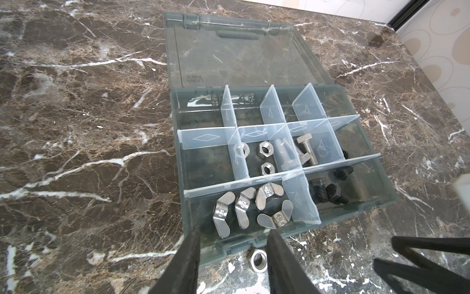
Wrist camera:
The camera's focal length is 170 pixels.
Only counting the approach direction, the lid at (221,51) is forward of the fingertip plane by 12.5 in.
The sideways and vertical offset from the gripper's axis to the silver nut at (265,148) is 2.2 in right and 1.5 in down.
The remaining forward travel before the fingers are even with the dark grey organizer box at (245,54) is 13.0 in.
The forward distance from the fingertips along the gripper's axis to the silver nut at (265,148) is 7.1 in.
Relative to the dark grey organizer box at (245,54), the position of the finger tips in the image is lower.
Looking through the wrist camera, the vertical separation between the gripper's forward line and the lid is 3.8 in up.
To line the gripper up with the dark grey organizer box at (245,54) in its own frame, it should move 1.2 in right and 3.7 in up.
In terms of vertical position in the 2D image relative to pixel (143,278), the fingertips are further up.
